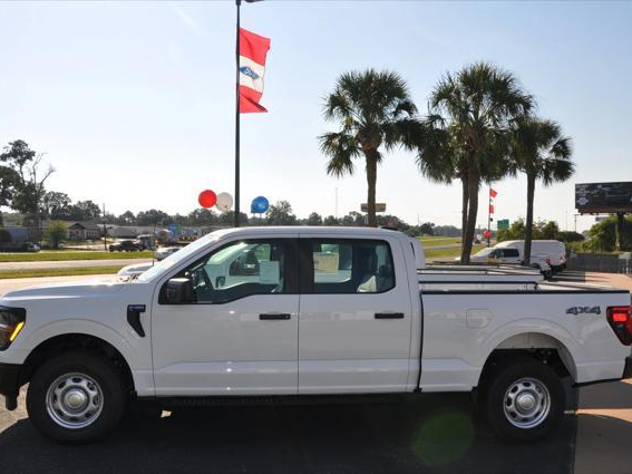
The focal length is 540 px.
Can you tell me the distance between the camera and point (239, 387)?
4402 mm

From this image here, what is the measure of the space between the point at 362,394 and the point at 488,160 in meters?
16.7

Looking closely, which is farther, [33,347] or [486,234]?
[486,234]

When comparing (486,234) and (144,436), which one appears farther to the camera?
(486,234)

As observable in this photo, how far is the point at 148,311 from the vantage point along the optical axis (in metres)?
4.35

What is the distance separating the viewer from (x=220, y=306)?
14.4 feet

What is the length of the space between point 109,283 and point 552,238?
50899mm

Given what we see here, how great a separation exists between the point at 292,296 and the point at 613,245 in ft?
190

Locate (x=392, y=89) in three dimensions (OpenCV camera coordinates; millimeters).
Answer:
(2639, -5052, 18506)

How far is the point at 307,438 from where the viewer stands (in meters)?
4.75

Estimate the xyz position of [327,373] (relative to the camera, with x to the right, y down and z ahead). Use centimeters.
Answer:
(9, 113, 445)

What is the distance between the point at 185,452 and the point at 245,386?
0.73 metres

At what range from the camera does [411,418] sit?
211 inches

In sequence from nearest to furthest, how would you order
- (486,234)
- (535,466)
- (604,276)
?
(535,466)
(604,276)
(486,234)

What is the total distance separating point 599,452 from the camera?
4.53 metres

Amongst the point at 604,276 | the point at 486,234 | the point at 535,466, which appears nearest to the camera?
the point at 535,466

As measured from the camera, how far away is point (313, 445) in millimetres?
4594

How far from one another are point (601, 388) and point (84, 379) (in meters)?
5.81

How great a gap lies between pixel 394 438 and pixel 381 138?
49.0ft

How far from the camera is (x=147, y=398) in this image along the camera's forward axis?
4.42 metres

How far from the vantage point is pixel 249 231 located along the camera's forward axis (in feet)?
15.4

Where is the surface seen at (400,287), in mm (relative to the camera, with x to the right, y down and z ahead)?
(723, 428, 4604)

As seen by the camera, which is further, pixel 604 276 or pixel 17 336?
pixel 604 276
